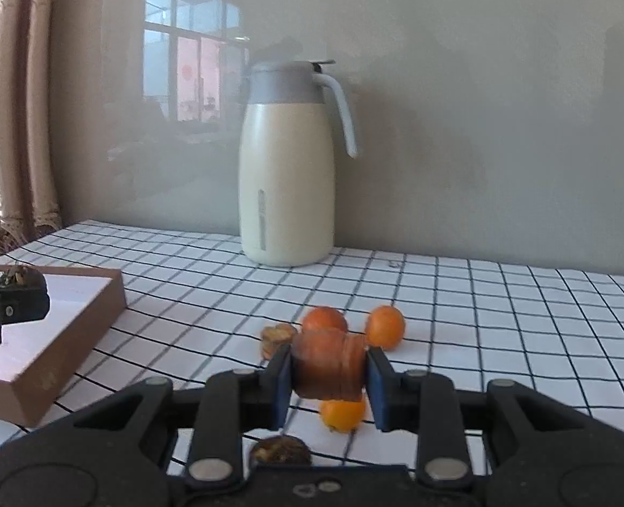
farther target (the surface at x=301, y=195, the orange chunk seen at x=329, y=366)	The surface at x=301, y=195
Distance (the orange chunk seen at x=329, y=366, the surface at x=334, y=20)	56.0 cm
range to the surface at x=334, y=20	52.9 cm
